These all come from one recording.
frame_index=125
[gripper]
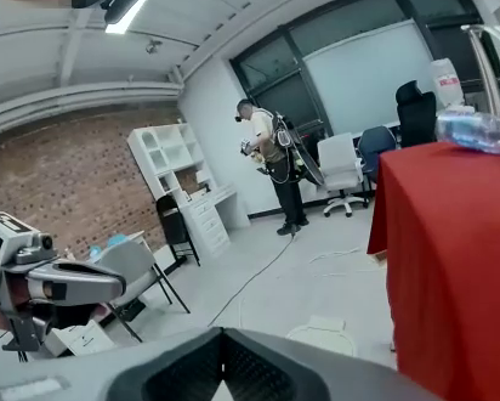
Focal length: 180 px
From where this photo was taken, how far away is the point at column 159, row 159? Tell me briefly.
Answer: Estimated at 228 cm.
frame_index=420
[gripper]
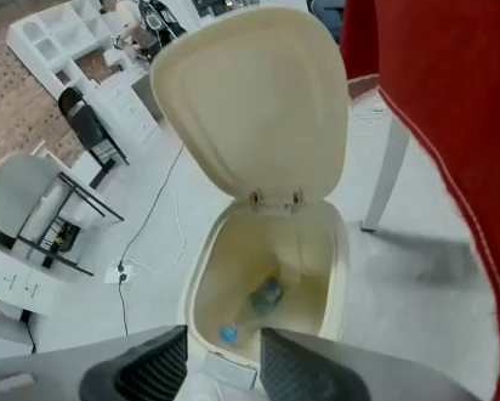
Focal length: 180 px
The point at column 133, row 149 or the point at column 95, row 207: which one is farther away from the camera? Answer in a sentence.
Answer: I'd go with the point at column 133, row 149.
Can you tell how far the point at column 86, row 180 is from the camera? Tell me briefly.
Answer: Somewhere near 159 cm.
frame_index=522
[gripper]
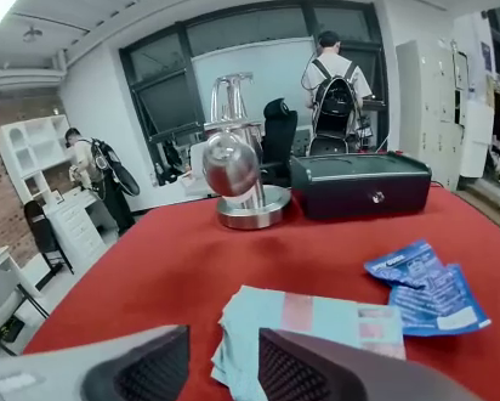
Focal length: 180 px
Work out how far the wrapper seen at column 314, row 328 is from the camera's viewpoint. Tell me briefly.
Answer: Roughly 13 cm from the viewpoint.
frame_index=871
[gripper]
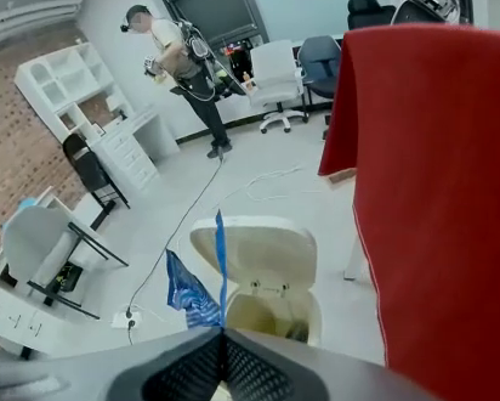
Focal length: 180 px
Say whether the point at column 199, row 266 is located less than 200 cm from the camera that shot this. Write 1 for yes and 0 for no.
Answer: 1
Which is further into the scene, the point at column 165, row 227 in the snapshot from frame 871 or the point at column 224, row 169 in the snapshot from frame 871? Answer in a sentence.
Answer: The point at column 224, row 169 in the snapshot from frame 871 is farther.
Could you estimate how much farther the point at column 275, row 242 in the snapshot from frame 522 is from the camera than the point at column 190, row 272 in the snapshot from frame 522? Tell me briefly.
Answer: 4 cm farther.
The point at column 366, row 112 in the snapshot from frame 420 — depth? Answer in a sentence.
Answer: The depth is 111 cm.
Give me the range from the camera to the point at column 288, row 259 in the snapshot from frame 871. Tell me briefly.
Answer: Close to 23 cm.
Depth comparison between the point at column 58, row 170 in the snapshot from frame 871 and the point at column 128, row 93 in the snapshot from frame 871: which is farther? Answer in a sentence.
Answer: The point at column 128, row 93 in the snapshot from frame 871 is more distant.
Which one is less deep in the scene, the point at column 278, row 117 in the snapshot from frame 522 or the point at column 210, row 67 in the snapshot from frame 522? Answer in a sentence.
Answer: It's the point at column 278, row 117 in the snapshot from frame 522.
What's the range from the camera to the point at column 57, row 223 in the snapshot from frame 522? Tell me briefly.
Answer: Maybe 131 cm.
